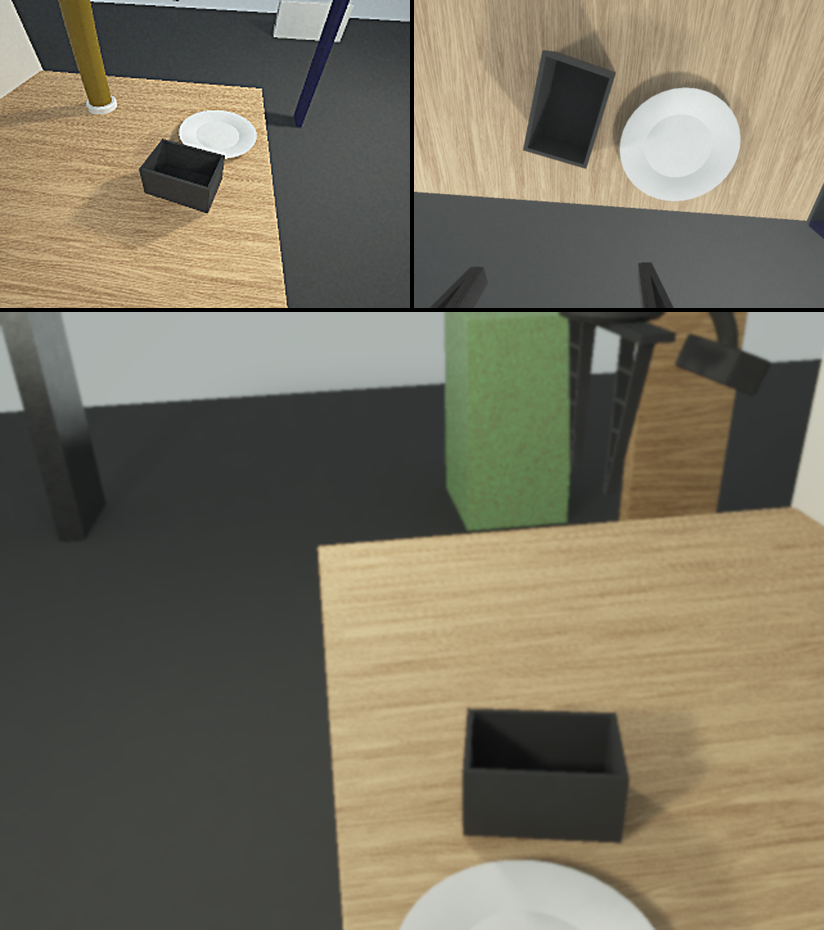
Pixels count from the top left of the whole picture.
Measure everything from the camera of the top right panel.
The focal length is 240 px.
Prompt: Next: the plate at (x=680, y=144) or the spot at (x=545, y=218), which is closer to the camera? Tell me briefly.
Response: The plate at (x=680, y=144), it seems.

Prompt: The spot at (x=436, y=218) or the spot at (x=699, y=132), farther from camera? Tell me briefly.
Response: The spot at (x=436, y=218) sits farther back.

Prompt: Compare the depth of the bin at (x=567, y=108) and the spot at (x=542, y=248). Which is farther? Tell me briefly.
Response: The spot at (x=542, y=248), by depth.

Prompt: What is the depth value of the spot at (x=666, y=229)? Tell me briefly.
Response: Close to 1.272 metres.

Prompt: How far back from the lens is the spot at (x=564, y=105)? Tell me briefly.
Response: About 0.416 metres from the camera.

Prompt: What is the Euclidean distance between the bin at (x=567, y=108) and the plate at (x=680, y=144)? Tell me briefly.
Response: I get 0.214 metres.

